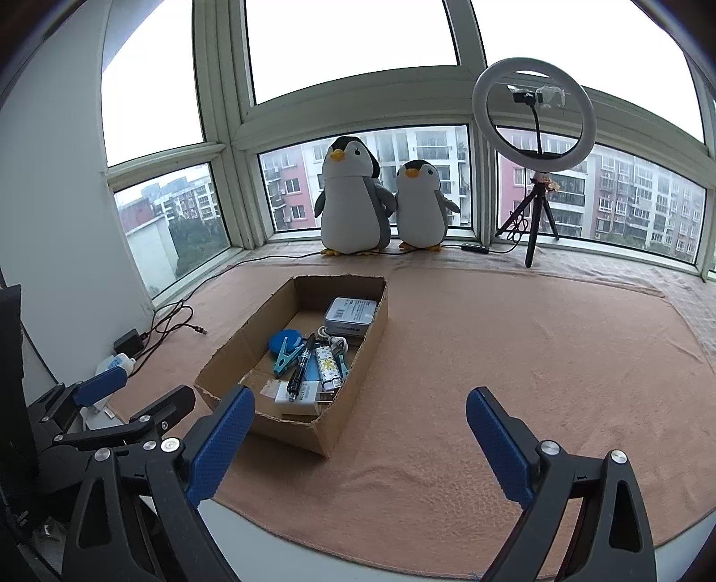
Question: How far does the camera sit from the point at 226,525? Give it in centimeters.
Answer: 17.9 cm

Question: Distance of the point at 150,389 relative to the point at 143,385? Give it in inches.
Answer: 1.1 in

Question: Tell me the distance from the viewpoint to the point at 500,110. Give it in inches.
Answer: 17.0 in

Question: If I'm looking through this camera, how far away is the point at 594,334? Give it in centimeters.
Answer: 31.2 cm

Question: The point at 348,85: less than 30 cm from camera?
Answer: no

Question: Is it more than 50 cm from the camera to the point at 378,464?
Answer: no

